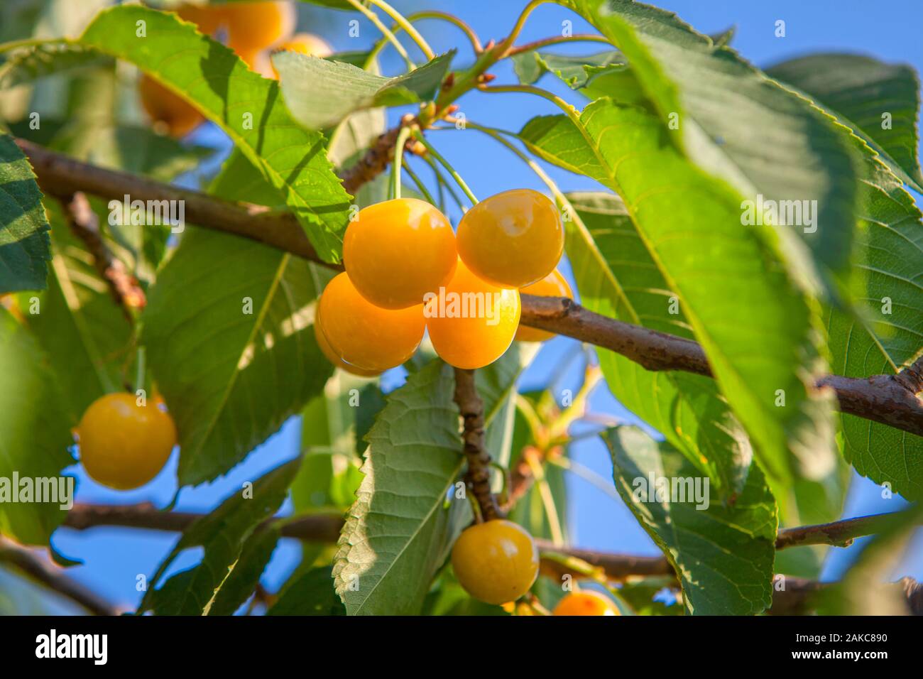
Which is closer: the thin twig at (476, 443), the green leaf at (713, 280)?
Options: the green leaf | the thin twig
the green leaf

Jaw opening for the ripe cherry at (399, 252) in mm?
19 mm

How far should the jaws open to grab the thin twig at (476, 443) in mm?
4 mm

